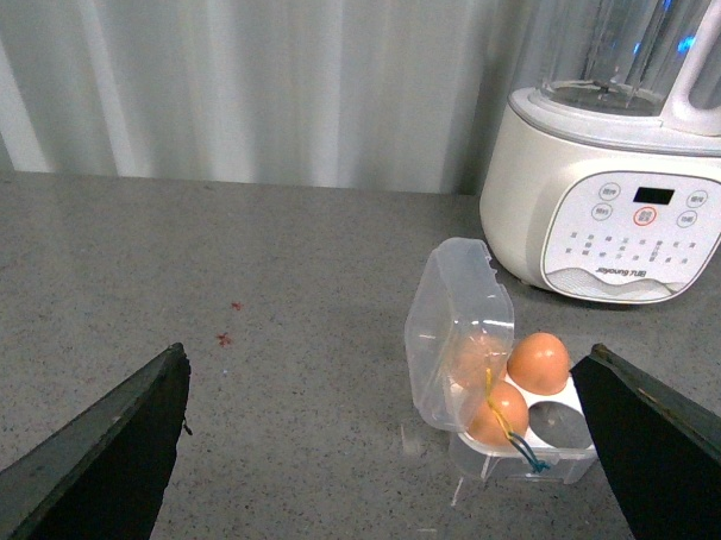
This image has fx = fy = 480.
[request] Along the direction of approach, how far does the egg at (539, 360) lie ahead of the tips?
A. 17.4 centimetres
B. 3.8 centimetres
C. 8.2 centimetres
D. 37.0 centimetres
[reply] A. 17.4 centimetres
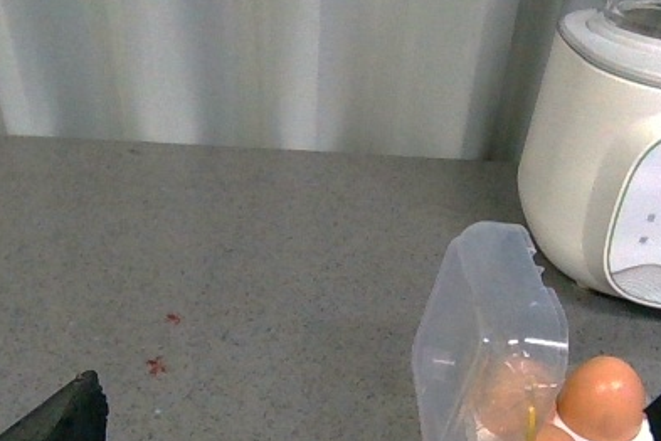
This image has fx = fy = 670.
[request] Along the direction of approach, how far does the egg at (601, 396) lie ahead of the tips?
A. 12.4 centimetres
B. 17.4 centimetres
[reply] B. 17.4 centimetres
